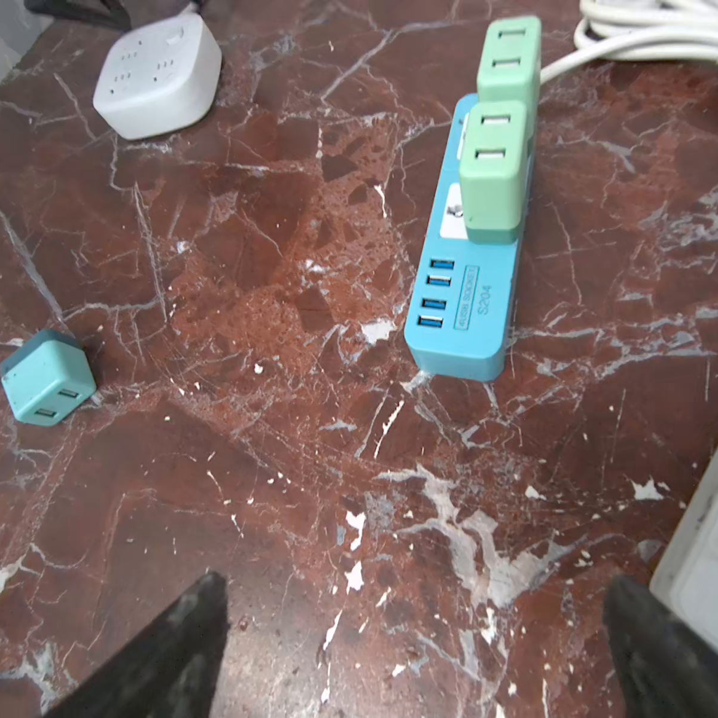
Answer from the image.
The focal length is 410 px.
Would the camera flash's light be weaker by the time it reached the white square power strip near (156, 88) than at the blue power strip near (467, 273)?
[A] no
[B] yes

[B]

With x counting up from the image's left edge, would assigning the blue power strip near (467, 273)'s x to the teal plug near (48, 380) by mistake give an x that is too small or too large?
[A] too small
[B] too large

[B]

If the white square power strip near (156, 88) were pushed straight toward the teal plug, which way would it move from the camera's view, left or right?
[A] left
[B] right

[A]

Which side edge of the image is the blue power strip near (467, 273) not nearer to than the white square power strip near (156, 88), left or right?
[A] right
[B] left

[B]

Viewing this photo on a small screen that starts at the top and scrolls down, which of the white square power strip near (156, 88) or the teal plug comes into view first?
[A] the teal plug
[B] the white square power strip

[B]

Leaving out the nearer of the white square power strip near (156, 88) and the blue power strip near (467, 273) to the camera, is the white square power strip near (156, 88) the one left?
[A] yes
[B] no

[A]

